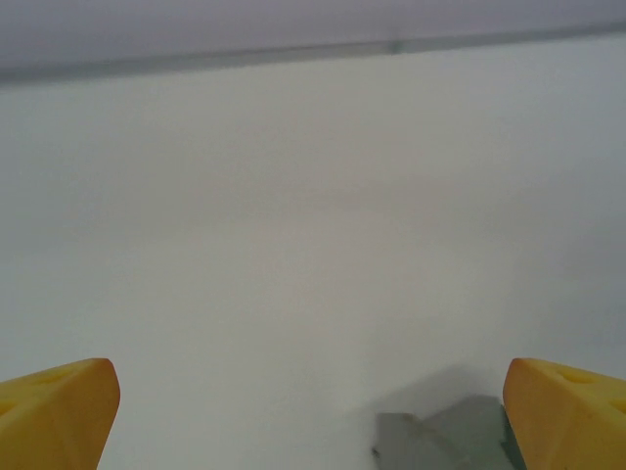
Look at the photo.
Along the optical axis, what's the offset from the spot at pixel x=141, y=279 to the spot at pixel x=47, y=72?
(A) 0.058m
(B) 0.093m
(B)

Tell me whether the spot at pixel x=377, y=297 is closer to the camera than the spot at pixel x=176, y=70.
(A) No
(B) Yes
(B)

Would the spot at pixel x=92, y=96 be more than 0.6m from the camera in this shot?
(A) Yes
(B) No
(B)

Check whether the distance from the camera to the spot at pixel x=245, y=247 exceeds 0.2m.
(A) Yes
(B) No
(A)

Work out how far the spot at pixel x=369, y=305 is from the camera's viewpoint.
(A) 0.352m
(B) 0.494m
(A)

